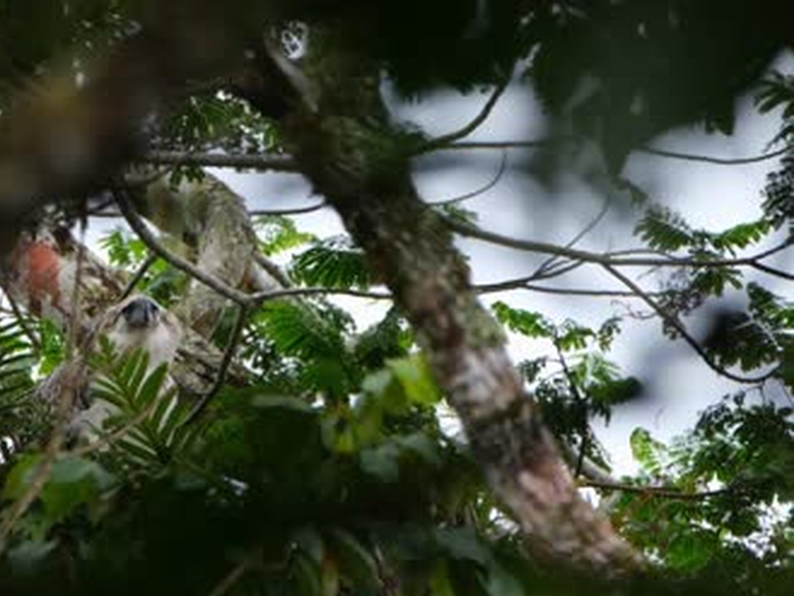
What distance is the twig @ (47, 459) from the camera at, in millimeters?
3048 mm
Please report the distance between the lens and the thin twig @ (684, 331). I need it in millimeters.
3627 mm
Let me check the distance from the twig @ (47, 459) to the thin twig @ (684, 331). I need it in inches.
53.0 in
